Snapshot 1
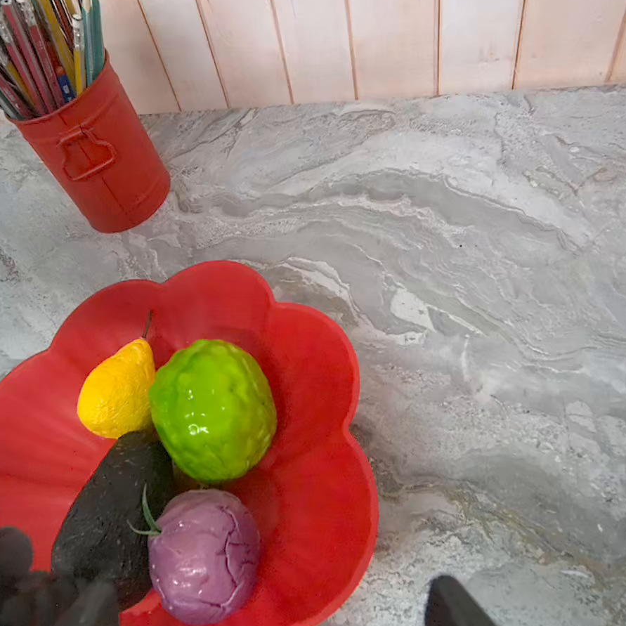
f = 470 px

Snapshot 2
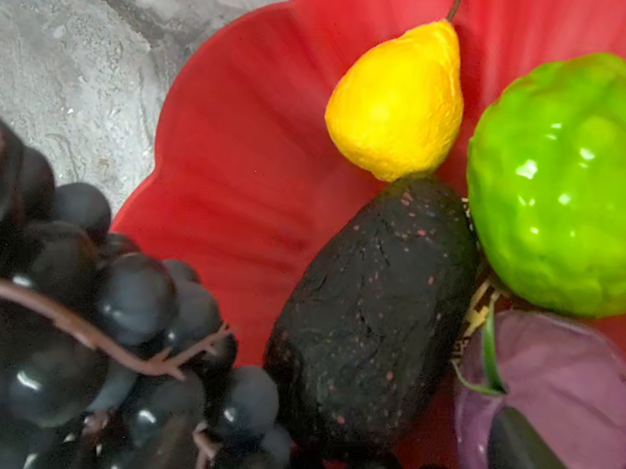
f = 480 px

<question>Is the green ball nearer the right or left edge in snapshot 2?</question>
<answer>right</answer>
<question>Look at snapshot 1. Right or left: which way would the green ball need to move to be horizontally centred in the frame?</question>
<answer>right</answer>
